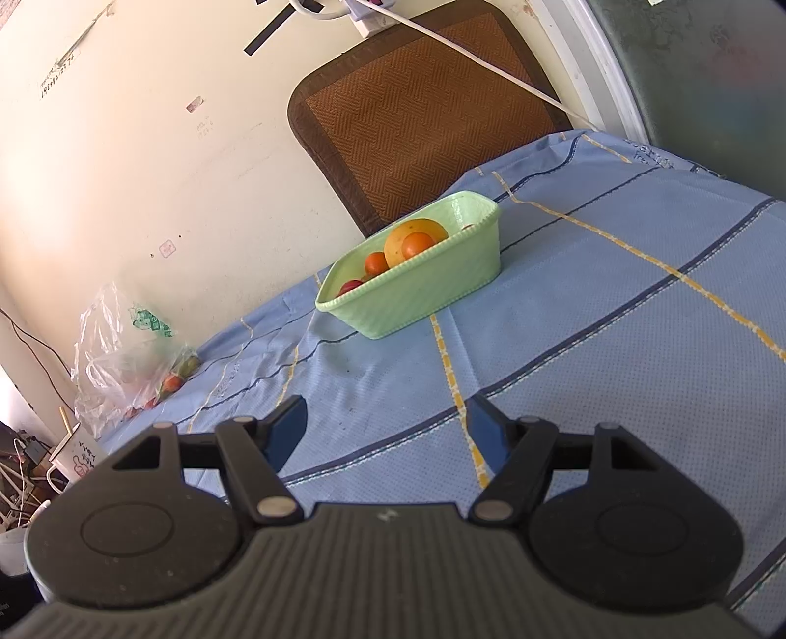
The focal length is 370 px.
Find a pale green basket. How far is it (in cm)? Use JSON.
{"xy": [435, 278], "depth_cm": 27.7}
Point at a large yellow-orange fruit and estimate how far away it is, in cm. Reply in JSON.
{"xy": [394, 236], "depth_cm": 33.1}
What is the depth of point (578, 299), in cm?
20.9
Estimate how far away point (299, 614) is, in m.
0.03
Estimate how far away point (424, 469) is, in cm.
17.4
